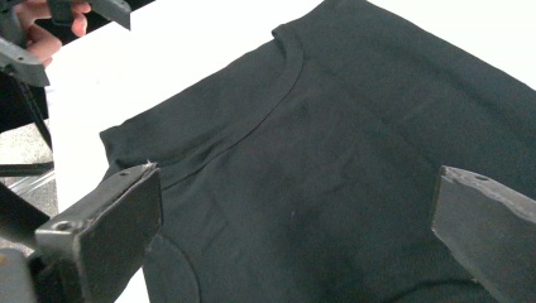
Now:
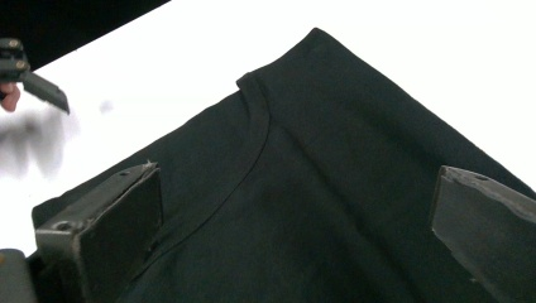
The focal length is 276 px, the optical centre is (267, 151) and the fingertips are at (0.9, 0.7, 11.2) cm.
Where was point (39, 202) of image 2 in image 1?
[104, 128]
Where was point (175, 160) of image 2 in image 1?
[221, 91]
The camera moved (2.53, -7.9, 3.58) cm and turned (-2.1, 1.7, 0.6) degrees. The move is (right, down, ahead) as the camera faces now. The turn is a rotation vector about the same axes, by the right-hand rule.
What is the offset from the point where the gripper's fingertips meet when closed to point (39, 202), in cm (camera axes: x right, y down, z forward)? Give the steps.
Same point in image 1: (104, 128)
Lens distortion: small
Corrected for the turn = (104, 128) rotated by (2.1, -1.7, -0.6) degrees = (92, 119)
Disparity in y = 119 - 202 = -83 px
Pixels from centre = 119 - 151 = -32 px
Depth = (focal length * move down - pixels from centre * move ahead) / disparity = (276 * (-7.9) - (-32) * 3.58) / (-83) = (-2180.4 - (-114.56)) / (-83) = -2065.84 / (-83) = 24.9 cm
Right of the camera ~ -20.8 cm
Down from the camera ~ 4.7 cm
Offset = (right, down, depth) - fingertips = (-20.8, 4.7, 24.9) - (0.9, 0.7, 11.2) = (-21.7, 4.0, 13.7) cm
Between the fingers? no
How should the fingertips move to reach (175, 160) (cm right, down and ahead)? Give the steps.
Same point in image 1: (221, 91)
Lens distortion: small
Corrected for the turn = (221, 91) rotated by (2.1, -1.7, -0.6) degrees = (211, 80)
Disparity in y = 80 - 160 = -80 px
Pixels from centre = 80 - 151 = -71 px
Depth = (focal length * move down - pixels from centre * move ahead) / disparity = (276 * (-7.9) - (-71) * 3.58) / (-80) = (-2180.4 - (-254.18)) / (-80) = -1926.22 / (-80) = 24.1 cm
Right of the camera = (x - centre x) * depth / focal length = (175 - 267) * 24.1 / 276 = -8.0 cm
Down from the camera = (y - centre y) * depth / focal length = (160 - 151) * 24.1 / 276 = 0.8 cm
Offset = (right, down, depth) - fingertips = (-8.0, 0.8, 24.1) - (0.9, 0.7, 11.2) = (-8.9, 0.1, 12.9) cm
Between the fingers? no
